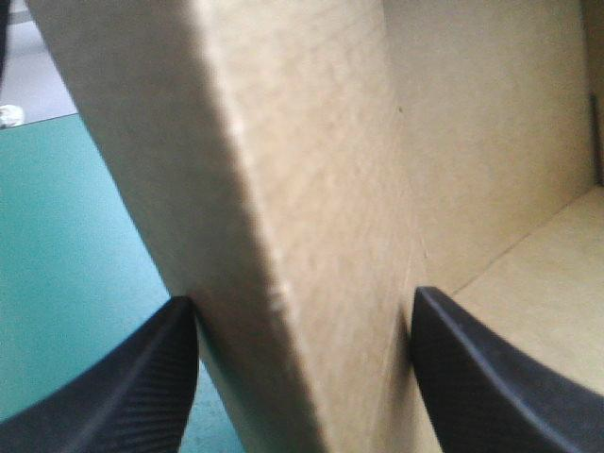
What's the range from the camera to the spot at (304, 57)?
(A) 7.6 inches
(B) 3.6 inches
B

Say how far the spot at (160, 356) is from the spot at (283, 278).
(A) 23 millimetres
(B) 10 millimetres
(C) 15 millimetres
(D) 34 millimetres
D

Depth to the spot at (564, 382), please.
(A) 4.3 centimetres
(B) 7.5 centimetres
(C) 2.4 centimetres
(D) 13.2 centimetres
B

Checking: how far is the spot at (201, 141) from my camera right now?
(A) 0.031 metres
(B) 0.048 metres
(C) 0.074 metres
C

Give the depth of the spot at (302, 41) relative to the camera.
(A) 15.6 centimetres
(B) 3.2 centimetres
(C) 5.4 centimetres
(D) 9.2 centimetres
D

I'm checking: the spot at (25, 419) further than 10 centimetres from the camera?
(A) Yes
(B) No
B

